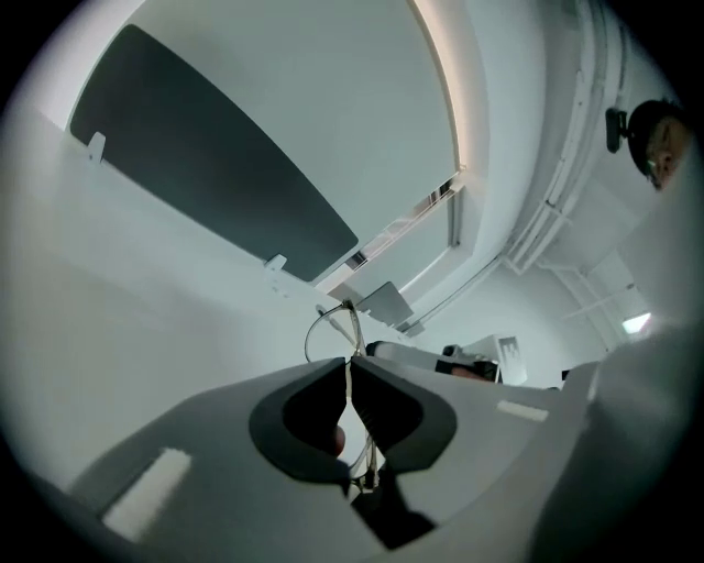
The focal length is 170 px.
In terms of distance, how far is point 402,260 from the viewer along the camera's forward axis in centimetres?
119.9

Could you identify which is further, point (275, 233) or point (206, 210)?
point (275, 233)

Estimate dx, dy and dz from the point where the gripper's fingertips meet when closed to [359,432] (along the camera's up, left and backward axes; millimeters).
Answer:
(-304, -12, -198)

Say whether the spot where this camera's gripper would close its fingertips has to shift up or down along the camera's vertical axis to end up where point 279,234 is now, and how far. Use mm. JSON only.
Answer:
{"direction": "up", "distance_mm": 175}

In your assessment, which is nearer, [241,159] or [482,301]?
[241,159]

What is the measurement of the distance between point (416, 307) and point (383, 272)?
664mm

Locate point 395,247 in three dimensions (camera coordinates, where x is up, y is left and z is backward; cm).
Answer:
(21.6, -29.6, -106.8)

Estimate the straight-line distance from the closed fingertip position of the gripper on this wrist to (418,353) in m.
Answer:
0.065

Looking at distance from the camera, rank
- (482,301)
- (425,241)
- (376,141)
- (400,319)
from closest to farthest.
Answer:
(376,141) < (425,241) < (400,319) < (482,301)

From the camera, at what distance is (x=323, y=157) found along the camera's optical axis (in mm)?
461

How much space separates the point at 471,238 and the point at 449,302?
110.5 cm

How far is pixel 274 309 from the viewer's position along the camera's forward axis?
0.383m

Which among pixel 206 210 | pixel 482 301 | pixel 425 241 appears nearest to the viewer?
pixel 206 210

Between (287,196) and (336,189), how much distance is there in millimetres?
277

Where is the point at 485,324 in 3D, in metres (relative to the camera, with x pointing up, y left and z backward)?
(-0.575, -1.737, -1.758)

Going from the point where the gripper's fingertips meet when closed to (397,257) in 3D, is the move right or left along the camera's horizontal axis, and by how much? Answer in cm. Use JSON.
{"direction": "right", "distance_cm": 32.8}

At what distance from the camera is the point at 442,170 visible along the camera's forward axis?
69.0 centimetres

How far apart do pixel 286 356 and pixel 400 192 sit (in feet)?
2.554

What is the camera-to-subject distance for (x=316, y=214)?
1.362ft

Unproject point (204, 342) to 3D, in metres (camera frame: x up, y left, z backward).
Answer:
(-0.094, 0.221, -0.193)

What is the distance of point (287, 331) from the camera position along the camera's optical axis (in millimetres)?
373

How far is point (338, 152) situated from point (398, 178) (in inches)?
11.97

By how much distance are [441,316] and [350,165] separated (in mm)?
2161

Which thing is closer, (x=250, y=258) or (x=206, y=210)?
(x=206, y=210)

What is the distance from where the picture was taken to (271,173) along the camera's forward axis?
0.296 m

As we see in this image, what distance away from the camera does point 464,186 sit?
0.863 m

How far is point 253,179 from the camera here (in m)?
0.290
